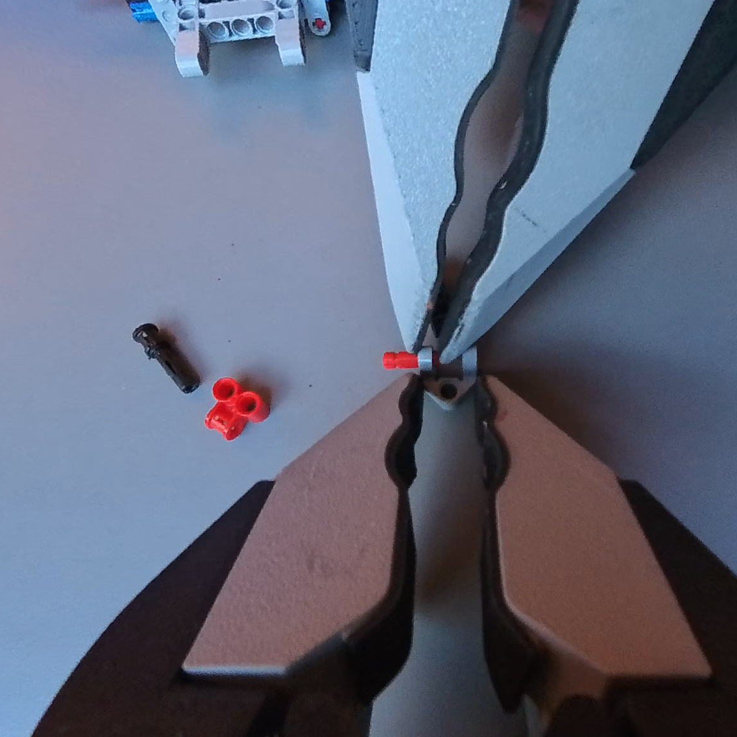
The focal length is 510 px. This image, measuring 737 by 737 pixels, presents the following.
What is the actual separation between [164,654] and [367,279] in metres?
0.125

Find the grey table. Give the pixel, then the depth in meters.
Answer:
(700, 348), 0.143 meters

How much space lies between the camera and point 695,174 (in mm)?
163

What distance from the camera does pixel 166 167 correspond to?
0.198 metres

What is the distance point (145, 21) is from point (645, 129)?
7.24 inches

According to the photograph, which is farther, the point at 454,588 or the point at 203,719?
the point at 454,588

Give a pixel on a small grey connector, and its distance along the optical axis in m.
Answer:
[448, 391], 0.150 m

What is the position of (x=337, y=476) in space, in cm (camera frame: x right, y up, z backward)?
(-0.5, -2.1, -9.6)

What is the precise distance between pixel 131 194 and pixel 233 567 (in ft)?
0.513

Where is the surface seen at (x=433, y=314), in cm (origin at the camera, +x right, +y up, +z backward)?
(2.0, 1.4, -14.6)

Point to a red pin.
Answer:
(399, 360)

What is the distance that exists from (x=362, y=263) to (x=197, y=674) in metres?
0.132

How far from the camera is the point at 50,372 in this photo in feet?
0.584

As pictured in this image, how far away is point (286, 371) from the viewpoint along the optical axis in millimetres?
165

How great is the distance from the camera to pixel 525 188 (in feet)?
0.373

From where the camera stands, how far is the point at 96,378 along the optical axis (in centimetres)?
17.5

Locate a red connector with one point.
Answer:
[235, 407]

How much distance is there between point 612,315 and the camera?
0.498 feet

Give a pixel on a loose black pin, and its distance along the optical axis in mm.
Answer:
(166, 358), 167 mm

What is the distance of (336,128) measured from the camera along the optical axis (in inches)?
7.60
